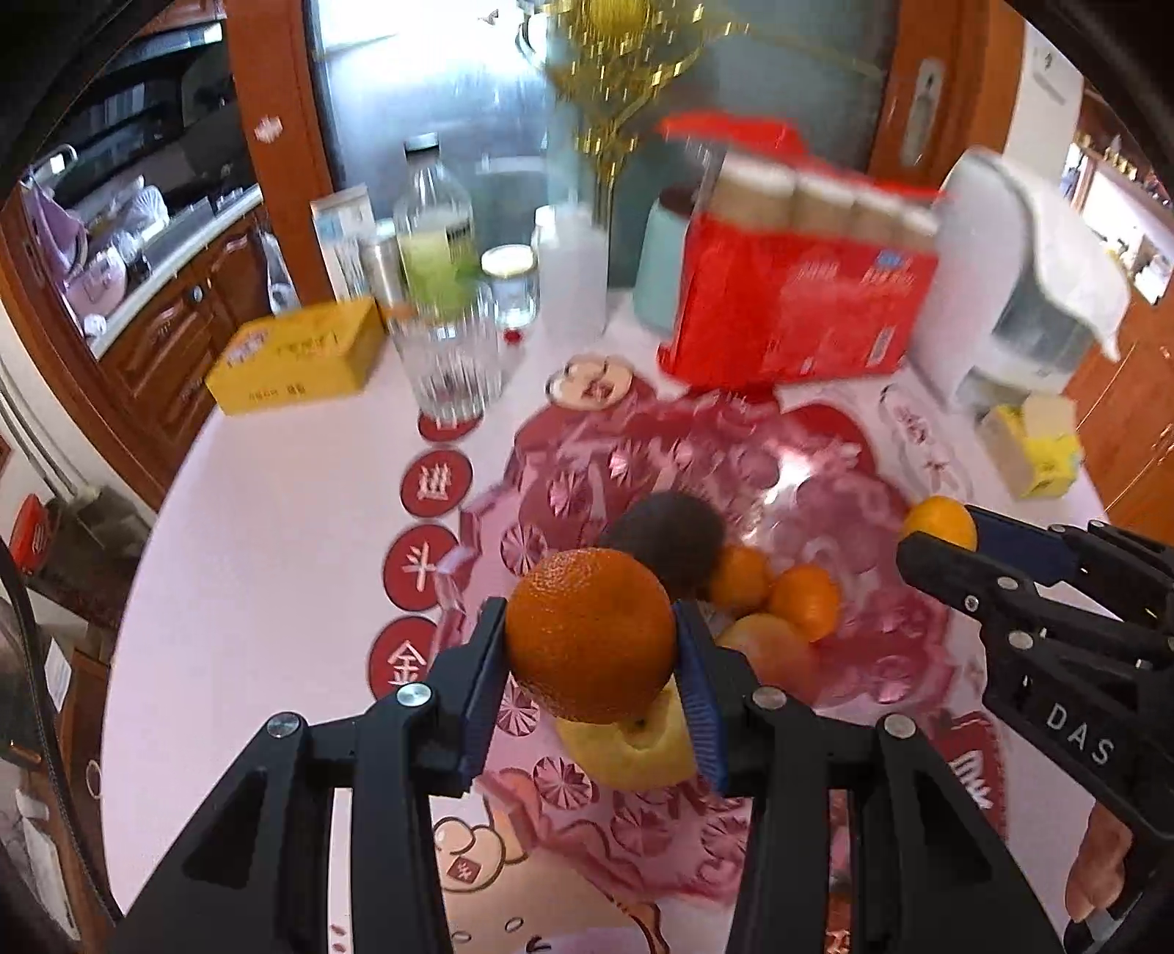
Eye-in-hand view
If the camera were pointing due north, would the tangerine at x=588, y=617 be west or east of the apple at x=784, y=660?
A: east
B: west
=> B
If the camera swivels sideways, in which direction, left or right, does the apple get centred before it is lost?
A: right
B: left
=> A
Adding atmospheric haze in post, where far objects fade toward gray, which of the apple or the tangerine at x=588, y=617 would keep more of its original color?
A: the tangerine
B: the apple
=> A
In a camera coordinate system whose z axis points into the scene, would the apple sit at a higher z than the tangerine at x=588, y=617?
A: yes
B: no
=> A
